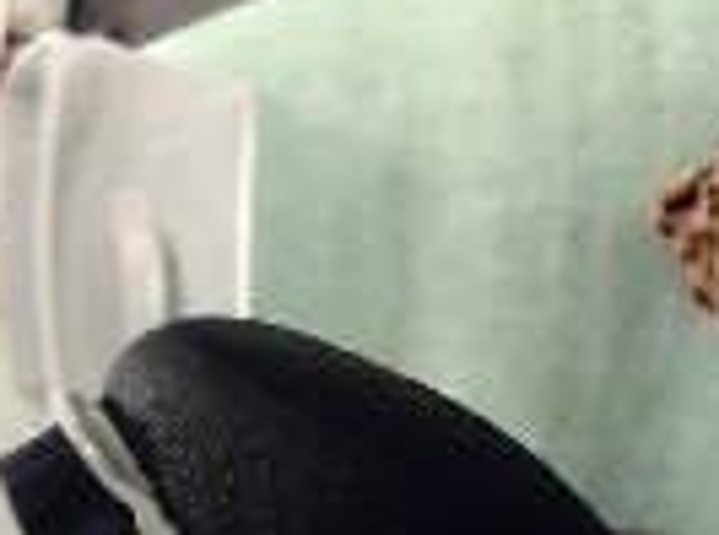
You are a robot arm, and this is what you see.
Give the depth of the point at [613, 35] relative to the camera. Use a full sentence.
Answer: Relative to the camera, the point at [613, 35] sits at a depth of 19.4 cm.
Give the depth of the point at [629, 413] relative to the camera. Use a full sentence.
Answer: Relative to the camera, the point at [629, 413] sits at a depth of 23.1 cm.
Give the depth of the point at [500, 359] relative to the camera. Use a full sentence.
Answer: Relative to the camera, the point at [500, 359] sits at a depth of 26.7 cm.
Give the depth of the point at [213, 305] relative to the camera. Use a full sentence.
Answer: Relative to the camera, the point at [213, 305] sits at a depth of 33.3 cm.
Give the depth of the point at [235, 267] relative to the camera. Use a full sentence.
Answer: Relative to the camera, the point at [235, 267] sits at a depth of 34.5 cm.
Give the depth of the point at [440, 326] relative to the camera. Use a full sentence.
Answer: Relative to the camera, the point at [440, 326] sits at a depth of 28.4 cm.
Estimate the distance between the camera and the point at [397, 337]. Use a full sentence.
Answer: The distance between the camera and the point at [397, 337] comes out to 30.3 cm.
